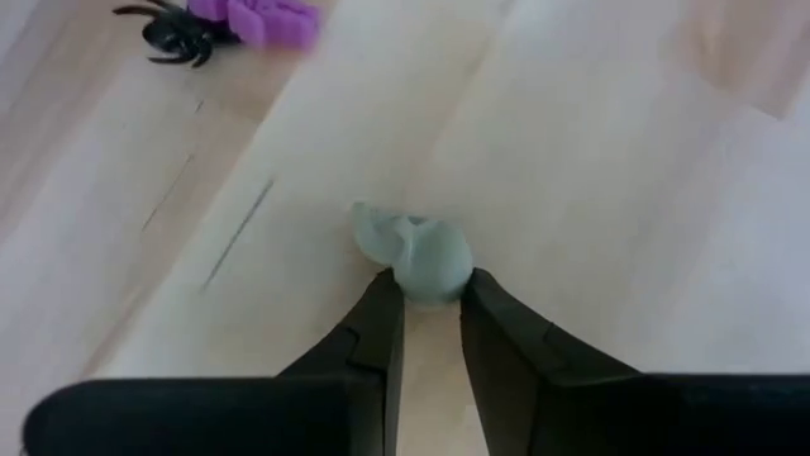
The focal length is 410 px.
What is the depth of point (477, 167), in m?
0.12
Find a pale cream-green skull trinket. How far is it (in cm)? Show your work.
Pixel: (414, 251)
Edge pixels: (357, 245), (471, 271)
Size in the image = sqrt((471 - 357)**2 + (271 - 245)**2) = 117 px
Physical size ~ 3.1 cm
Depth = focal length * physical size / size in the image = 410 * 3.1 / 117 = 10.9 cm
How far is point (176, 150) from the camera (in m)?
0.12
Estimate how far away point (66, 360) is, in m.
0.11
